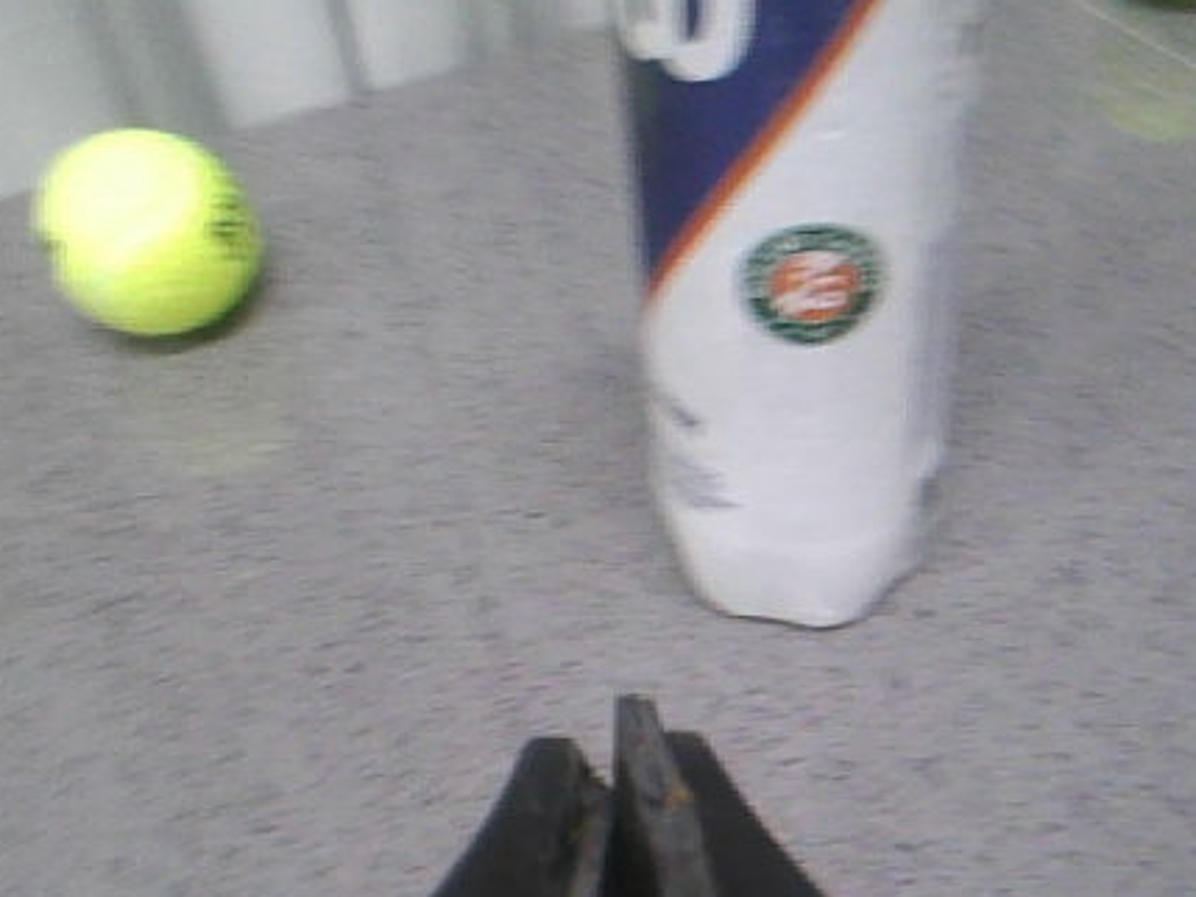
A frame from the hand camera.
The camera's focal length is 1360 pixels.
Query: How wide do my fingers need to spread to hold the ball at 143,221?
Result: 2.6 in
Query: Where along the depth axis is the can, counting from the camera?
Result: 9.2 in
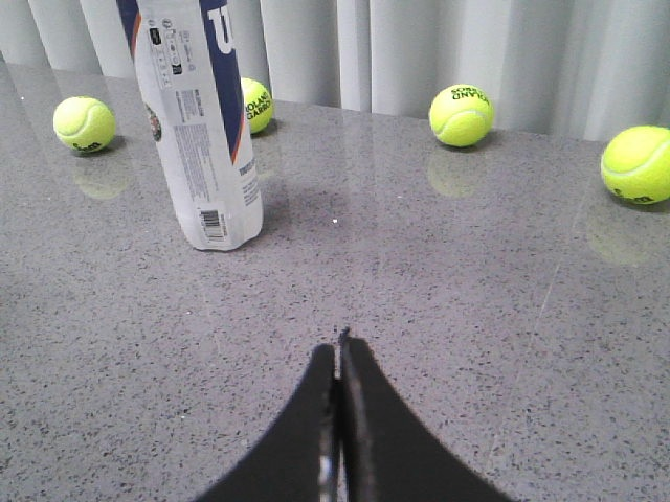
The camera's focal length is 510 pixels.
Query: Where along the depth axis is the ball at 462,110, counting from the camera?
Result: 21.7 in
